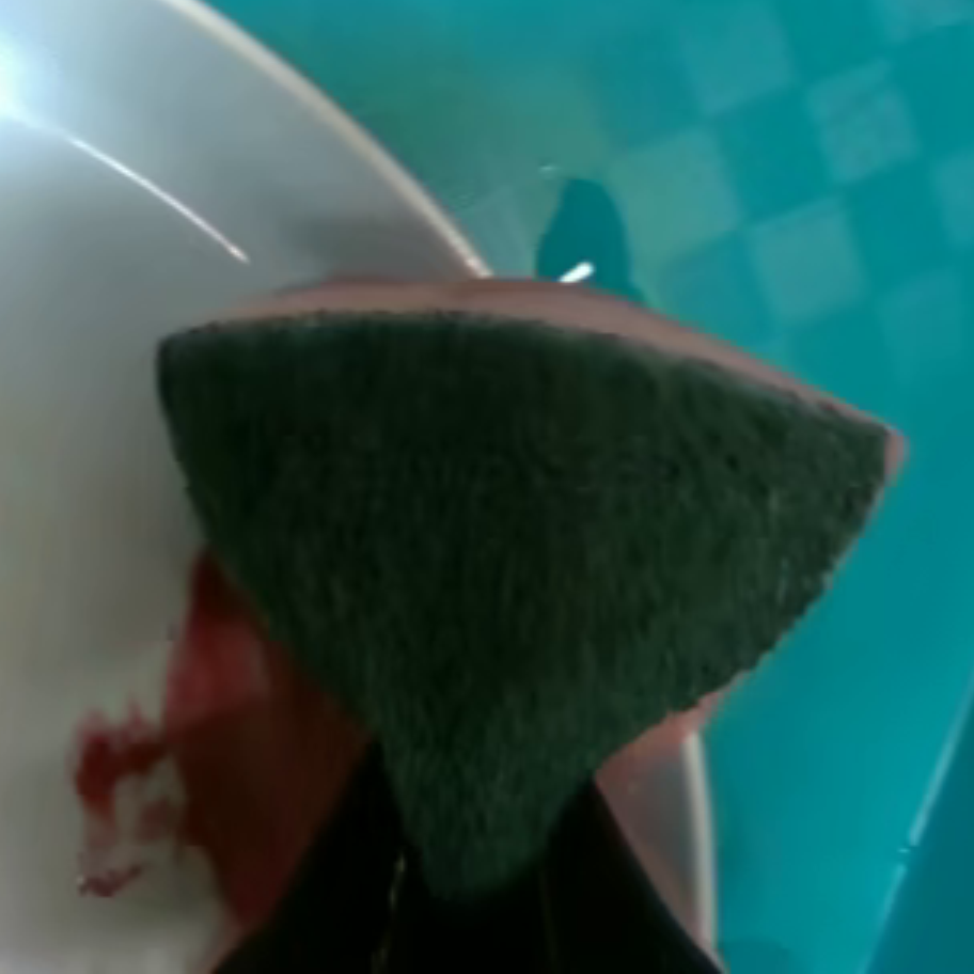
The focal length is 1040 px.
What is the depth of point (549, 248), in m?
0.111
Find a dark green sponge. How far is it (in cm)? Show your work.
Location: (533, 514)
Endpoints: (286, 644), (716, 365)
Apparent size = sqrt((716 - 286)**2 + (644 - 365)**2) = 513 px
Actual size ~ 3.6 cm
Depth = focal length * actual size / apparent size = 1040 * 3.6 / 513 = 7.3 cm
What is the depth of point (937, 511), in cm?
12.3
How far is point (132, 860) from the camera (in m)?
0.101
